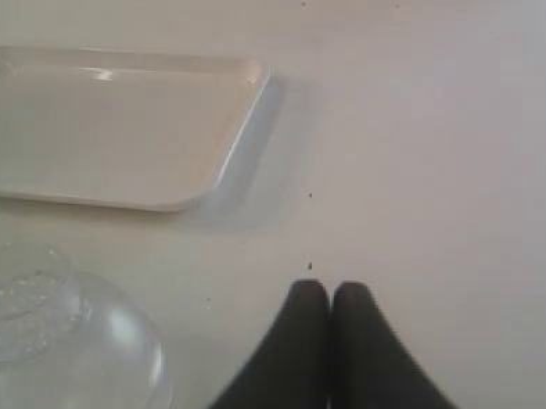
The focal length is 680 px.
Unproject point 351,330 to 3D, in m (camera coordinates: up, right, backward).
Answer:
(-0.018, 0.011, -0.098)

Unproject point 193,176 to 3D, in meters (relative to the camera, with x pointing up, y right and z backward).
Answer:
(0.017, -0.048, -0.415)

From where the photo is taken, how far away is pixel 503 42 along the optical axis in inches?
20.75

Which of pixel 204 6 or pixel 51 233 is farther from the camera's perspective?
pixel 204 6

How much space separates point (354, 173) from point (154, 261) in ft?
0.418

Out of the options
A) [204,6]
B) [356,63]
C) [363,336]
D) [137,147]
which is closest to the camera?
[363,336]

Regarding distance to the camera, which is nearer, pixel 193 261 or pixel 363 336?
pixel 363 336

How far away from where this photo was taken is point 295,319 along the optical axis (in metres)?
0.101

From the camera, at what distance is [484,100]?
1.510 feet

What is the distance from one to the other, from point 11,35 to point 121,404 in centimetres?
42.3

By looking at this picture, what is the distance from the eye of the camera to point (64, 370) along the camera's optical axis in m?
0.262

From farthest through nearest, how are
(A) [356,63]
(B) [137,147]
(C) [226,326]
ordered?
(A) [356,63] > (B) [137,147] > (C) [226,326]

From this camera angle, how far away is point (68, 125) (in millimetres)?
471

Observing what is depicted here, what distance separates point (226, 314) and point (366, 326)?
0.236m

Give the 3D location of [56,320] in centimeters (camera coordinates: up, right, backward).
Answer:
(-4.3, -8.0, -26.5)

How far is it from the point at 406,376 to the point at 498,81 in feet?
1.420

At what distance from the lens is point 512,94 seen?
0.464 meters

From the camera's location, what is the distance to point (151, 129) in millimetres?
460

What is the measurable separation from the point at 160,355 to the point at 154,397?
0.075ft

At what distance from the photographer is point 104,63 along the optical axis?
536 millimetres

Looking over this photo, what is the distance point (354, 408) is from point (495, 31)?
1.708ft

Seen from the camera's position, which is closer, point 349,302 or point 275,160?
point 349,302

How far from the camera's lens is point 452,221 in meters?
0.367
